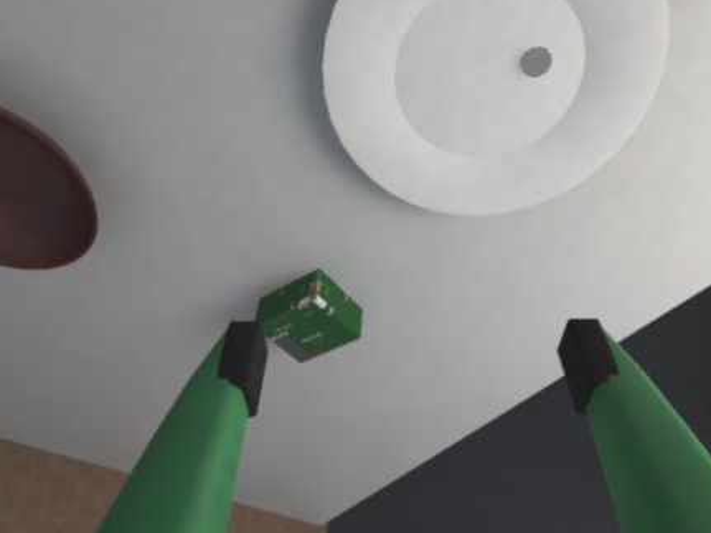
Measured left/right from the fingertips, the plate located at [467, 88] sits 5 centimeters to the right.
Measured left/right from the fingertips, the coin located at [536, 61] sits 9 centimeters to the right.
Measured left/right from the fingertips, the box located at [309, 317] sits 7 centimeters to the left.
Measured left/right from the fingertips, point [81, 40] sits 20 centimeters to the left.
